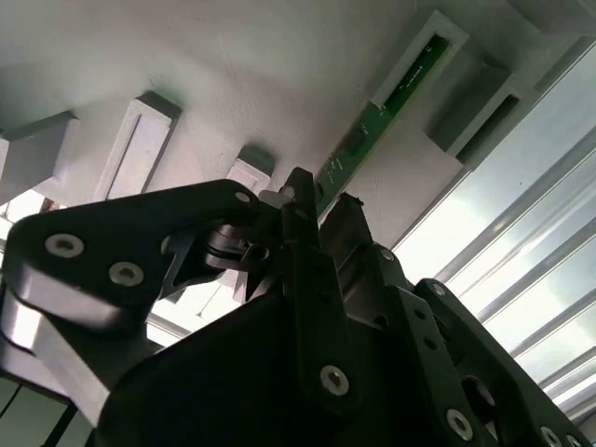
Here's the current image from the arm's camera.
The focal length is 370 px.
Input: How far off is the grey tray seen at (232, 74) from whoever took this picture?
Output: 15cm
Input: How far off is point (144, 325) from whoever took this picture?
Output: 7cm
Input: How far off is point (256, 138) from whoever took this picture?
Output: 16cm
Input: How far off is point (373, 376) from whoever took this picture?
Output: 8cm
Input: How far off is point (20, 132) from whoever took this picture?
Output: 14cm
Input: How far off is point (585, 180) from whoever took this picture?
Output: 18cm
